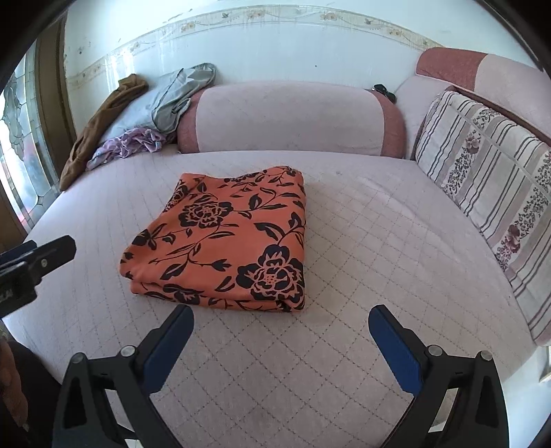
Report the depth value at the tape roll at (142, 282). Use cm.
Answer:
not visible
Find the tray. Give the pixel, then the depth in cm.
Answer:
not visible
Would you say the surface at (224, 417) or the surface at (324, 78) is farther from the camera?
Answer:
the surface at (324, 78)
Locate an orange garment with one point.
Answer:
(224, 238)
